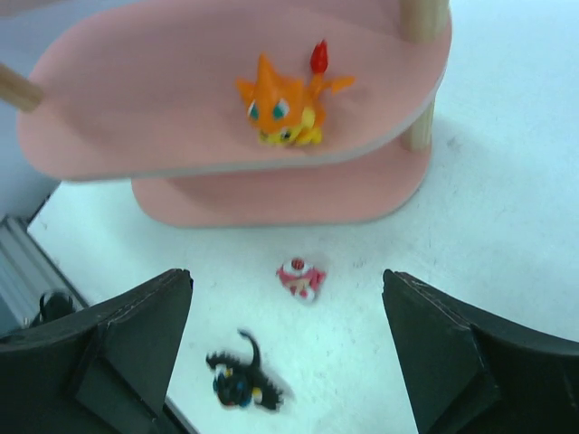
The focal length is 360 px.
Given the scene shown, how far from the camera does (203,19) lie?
0.977 ft

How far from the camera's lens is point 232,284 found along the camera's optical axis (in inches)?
17.39

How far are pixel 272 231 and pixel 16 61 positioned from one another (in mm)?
424

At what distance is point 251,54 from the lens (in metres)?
0.273

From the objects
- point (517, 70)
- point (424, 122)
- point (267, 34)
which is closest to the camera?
point (267, 34)

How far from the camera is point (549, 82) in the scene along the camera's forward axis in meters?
0.388

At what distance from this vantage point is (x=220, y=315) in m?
0.437

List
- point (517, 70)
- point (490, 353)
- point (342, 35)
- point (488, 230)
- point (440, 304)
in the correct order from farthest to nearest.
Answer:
1. point (517, 70)
2. point (488, 230)
3. point (342, 35)
4. point (440, 304)
5. point (490, 353)

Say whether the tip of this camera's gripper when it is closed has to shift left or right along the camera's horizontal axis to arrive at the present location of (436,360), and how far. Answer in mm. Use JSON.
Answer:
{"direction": "right", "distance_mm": 45}

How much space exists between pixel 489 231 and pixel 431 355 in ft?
1.039

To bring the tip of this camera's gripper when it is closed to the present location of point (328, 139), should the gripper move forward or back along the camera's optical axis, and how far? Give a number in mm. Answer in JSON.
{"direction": "forward", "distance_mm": 88}

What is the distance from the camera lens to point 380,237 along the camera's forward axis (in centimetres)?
40.1

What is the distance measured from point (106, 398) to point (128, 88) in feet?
0.943

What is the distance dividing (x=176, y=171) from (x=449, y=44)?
0.211 m

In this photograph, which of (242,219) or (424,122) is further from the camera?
(242,219)

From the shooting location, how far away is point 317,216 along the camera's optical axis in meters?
0.402

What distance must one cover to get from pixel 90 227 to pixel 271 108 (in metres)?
0.459

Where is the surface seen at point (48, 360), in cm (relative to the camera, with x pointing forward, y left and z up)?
(6.3, 4.3, -2.6)

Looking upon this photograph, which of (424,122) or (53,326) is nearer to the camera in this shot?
(53,326)

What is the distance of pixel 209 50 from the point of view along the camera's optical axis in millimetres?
287

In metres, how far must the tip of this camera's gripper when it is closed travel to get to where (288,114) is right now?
0.086

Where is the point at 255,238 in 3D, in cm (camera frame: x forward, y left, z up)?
(44.8, 4.0, -2.8)

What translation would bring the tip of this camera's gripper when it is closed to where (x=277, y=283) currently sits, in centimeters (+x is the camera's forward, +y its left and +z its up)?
(27.5, 0.9, -6.2)

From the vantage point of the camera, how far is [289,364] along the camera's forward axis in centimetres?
39.5

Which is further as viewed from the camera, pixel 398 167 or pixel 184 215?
pixel 184 215

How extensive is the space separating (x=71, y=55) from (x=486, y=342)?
0.409m

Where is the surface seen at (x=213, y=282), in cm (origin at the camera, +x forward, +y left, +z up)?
(45.1, 9.4, -8.4)
